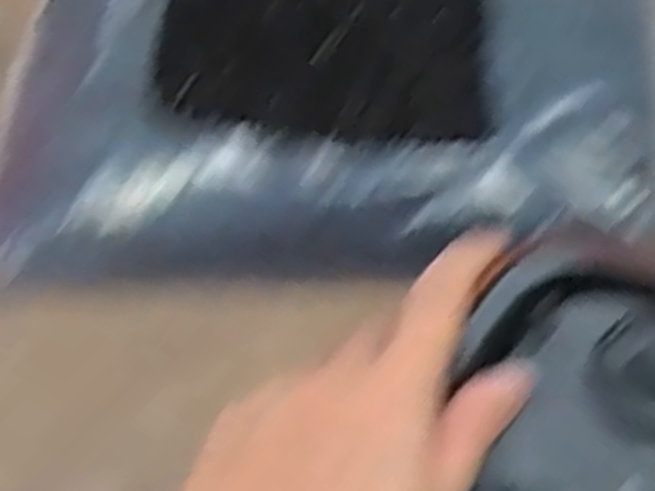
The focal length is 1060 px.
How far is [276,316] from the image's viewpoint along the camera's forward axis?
44.0 cm

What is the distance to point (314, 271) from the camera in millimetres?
436

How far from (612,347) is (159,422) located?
17.8 cm

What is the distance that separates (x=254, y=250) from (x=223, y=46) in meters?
0.089

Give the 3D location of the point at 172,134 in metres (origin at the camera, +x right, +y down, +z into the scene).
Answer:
(-0.060, -0.046, 0.453)

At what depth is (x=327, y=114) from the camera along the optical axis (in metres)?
0.443

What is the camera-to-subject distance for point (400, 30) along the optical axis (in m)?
0.449

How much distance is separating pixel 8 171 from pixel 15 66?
0.053 meters

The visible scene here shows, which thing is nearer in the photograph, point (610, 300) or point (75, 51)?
point (610, 300)

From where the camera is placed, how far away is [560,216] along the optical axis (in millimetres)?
413

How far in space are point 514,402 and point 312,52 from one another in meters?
0.178

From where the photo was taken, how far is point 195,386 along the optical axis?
44.0 centimetres

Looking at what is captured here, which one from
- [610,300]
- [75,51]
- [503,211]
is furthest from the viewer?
[75,51]

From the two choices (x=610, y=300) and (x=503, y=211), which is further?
(x=503, y=211)

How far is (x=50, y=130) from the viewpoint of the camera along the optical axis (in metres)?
0.476

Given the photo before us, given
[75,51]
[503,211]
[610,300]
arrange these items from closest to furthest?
1. [610,300]
2. [503,211]
3. [75,51]

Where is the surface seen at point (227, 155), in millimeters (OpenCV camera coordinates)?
(-38, -37, 443)

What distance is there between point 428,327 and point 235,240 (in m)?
0.110

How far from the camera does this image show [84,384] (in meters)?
0.450

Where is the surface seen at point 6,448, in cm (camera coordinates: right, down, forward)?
(-11.7, 7.5, 44.6)

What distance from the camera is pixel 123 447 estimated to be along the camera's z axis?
438 mm

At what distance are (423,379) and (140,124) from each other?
173 mm
